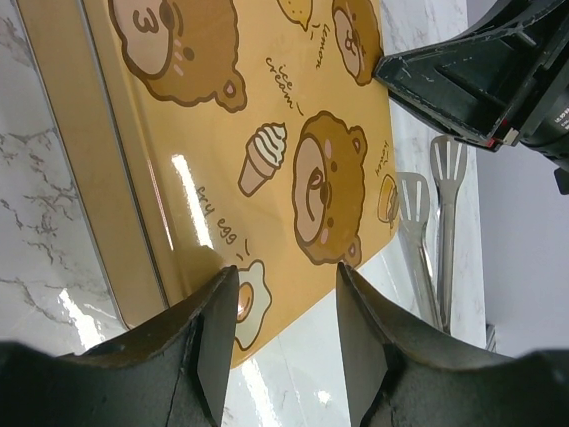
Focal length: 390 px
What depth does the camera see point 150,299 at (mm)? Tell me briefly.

It's about 154 mm away.

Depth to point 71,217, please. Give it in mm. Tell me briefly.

It's roughly 166 mm from the lens.

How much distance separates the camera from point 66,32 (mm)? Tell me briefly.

Roughly 131 mm from the viewpoint.

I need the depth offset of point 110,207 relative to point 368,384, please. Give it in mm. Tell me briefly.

Point 110,207 sits 68 mm further back.

